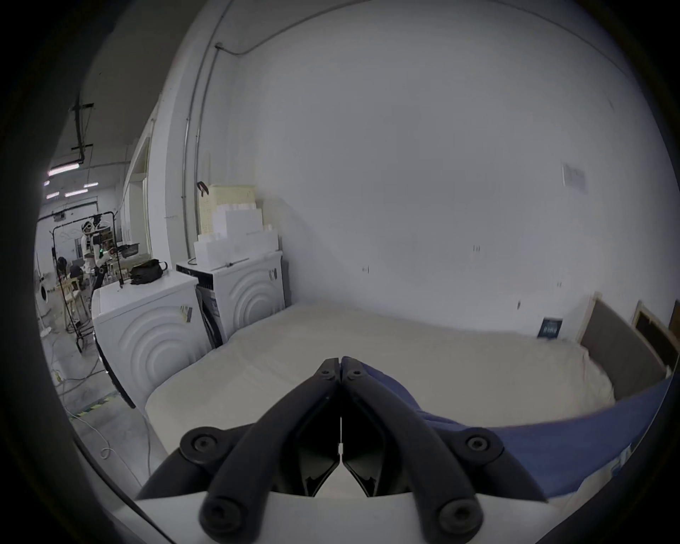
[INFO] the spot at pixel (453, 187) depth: 35.7 in
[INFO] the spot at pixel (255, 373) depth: 27.7 in
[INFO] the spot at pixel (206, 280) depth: 37.3 in
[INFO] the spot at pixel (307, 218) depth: 54.2 in
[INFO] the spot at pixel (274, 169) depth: 55.4 in
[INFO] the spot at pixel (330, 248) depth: 53.2 in
